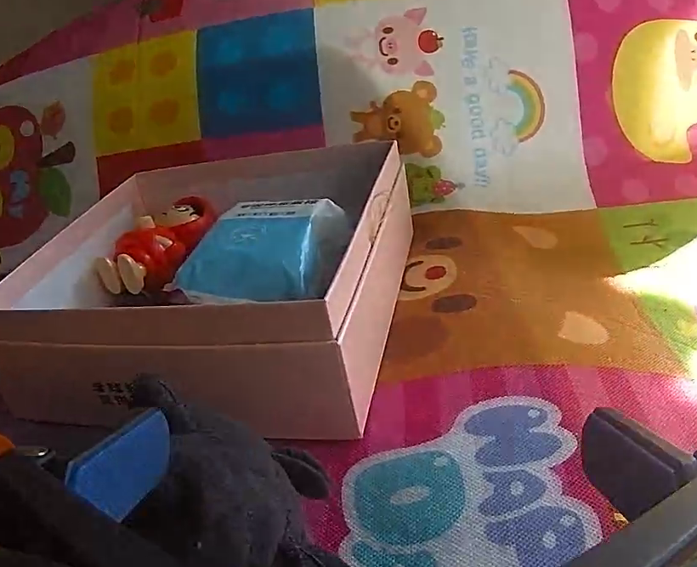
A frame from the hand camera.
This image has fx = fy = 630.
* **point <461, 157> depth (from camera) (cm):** 48
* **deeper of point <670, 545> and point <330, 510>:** point <330, 510>
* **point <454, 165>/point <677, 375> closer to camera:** point <677, 375>
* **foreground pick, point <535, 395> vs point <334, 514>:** point <334, 514>
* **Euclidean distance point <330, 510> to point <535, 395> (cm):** 10
